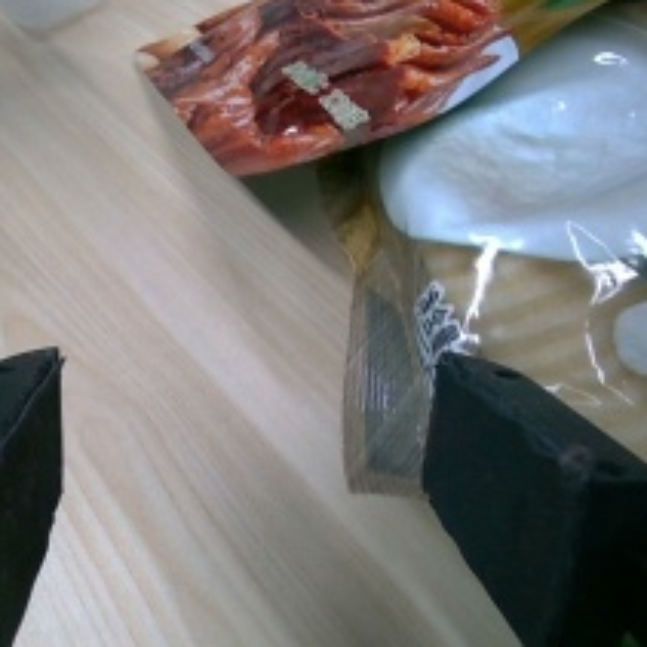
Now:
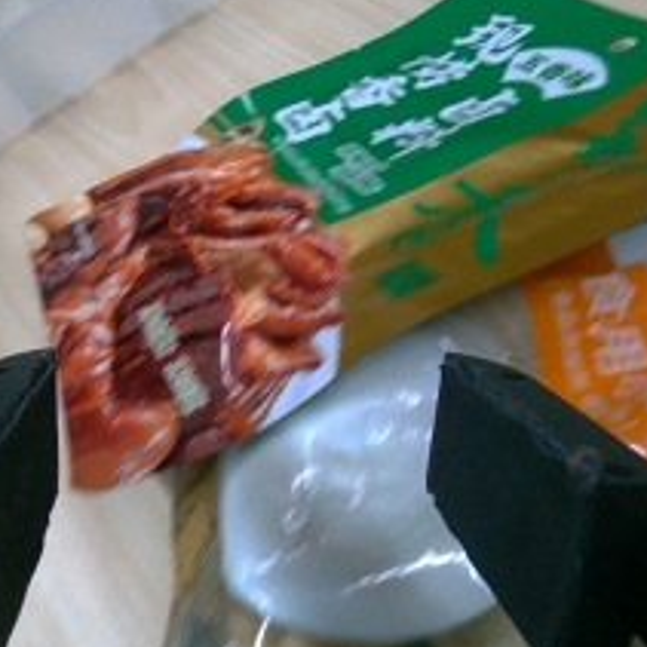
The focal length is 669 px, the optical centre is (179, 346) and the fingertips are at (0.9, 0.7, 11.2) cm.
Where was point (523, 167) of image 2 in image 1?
out of view
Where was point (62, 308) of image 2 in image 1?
[188, 96]
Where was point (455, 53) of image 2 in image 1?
out of view
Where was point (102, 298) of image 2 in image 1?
[232, 80]
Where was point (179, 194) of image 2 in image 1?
out of view
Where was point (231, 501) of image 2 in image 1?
[408, 180]
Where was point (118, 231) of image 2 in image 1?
[241, 32]
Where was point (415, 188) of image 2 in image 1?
out of view
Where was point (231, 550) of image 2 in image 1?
[416, 213]
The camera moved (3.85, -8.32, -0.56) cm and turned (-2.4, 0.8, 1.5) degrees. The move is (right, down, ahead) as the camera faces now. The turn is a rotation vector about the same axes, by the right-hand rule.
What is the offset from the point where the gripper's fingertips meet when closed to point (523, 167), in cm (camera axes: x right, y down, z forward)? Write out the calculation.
In image 1: out of view, so can't triangulate
Depth by eye ≈ 19.4 cm
Right of the camera = (x - centre x) * depth / focal length = (523 - 179) * 19.4 / 669 = 10.0 cm
Down from the camera = (y - centre y) * depth / focal length = (167 - 346) * 19.4 / 669 = -5.2 cm
From the fingertips = (right, down, depth) - fingertips = (10.0, -5.2, 19.4) - (0.9, 0.7, 11.2) = (9.1, -5.9, 8.2) cm
Between the fingers? no
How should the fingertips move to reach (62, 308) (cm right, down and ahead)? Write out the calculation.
In image 1: (188, 96)
Lens distortion: small
With the camera's turn undone = (188, 96) rotated by (2.4, -0.8, -1.5) degrees = (172, 64)
Shift in y = 64 - 308 = -244 px
Pixels from centre = 64 - 346 = -282 px
Depth = (focal length * move down - pixels from centre * move ahead) / shift = (669 * (-8.32) - (-282) * (-0.56)) / (-244) = (-5566.08 - 157.92) / (-244) = -5724 / (-244) = 23.5 cm
Right of the camera = (x - centre x) * depth / focal length = (62 - 179) * 23.5 / 669 = -4.1 cm
Down from the camera = (y - centre y) * depth / focal length = (308 - 346) * 23.5 / 669 = -1.3 cm
From the fingertips = (right, down, depth) - fingertips = (-4.1, -1.3, 23.5) - (0.9, 0.7, 11.2) = (-5.0, -2.0, 12.3) cm
Between the fingers? no
